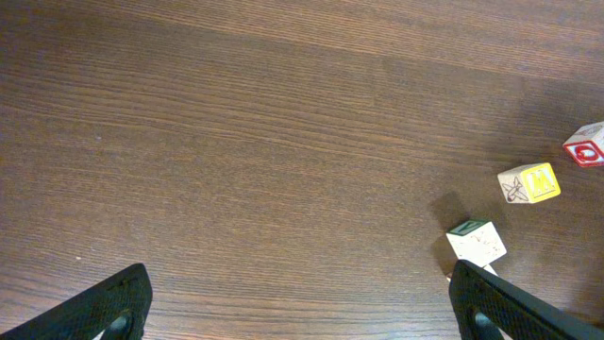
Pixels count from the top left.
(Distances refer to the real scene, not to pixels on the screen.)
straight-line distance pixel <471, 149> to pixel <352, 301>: 18.8 cm
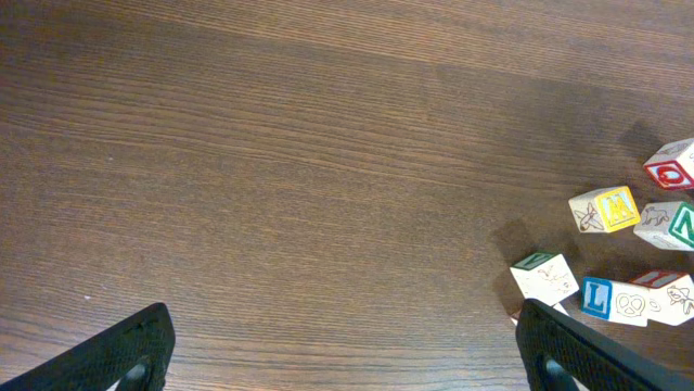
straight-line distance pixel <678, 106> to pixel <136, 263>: 49.0 cm
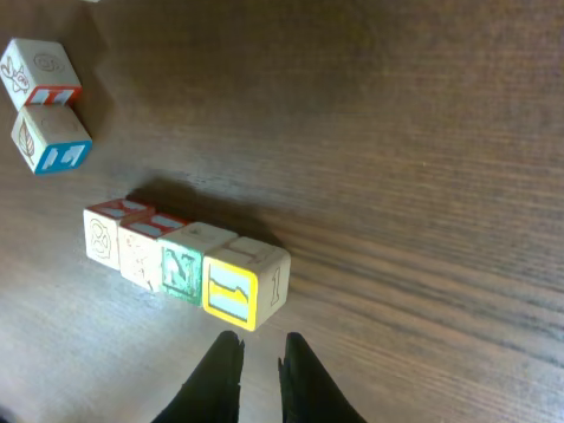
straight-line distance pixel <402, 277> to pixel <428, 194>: 3.7 cm
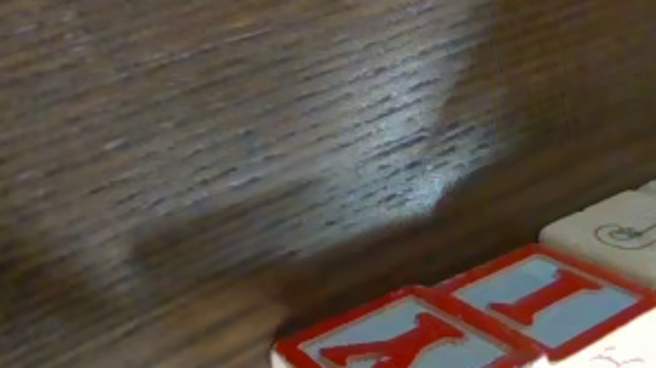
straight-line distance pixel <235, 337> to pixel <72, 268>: 2.7 cm
